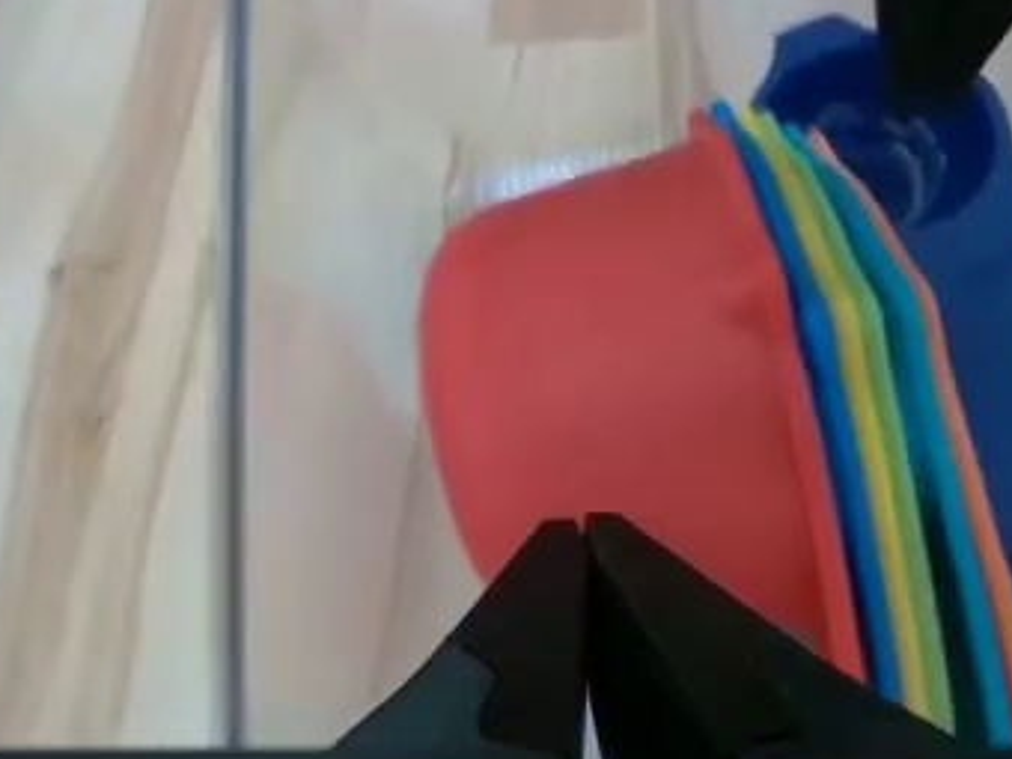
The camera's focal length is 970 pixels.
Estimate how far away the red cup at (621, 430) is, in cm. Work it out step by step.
True size ≈ 4.9 cm
Edge pixels: (442, 471), (808, 389)
Size in pixels = sqrt((808 - 442)^2 + (471 - 389)^2) = 375 px
Distance = focal length * true size / size in pixels = 970 * 4.9 / 375 = 12.7 cm
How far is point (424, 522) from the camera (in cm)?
21.3
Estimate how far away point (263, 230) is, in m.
0.256
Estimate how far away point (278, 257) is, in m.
0.251
